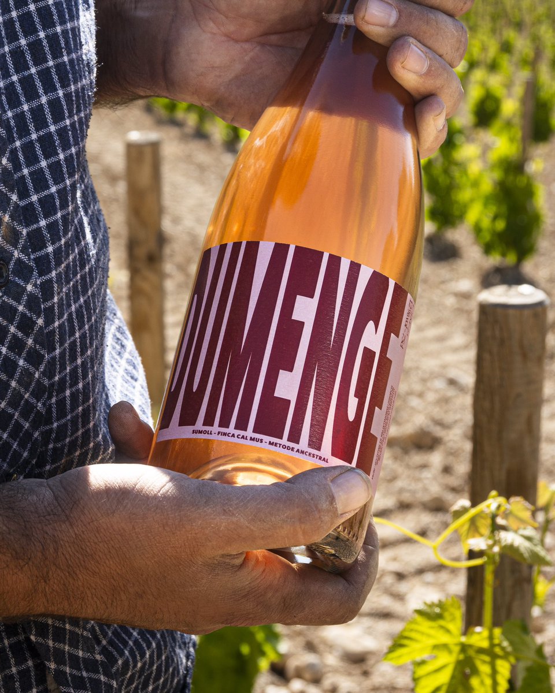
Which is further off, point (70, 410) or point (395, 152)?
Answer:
Point (395, 152) is deeper.
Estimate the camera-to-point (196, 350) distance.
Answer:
Maybe 48.1 centimetres.
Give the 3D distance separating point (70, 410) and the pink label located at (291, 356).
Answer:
About 8.7 centimetres apart.
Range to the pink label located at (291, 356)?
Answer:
About 46.1 centimetres.
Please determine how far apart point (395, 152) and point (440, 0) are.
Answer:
roughly 7.5 centimetres
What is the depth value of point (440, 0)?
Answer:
The depth is 51.0 centimetres.
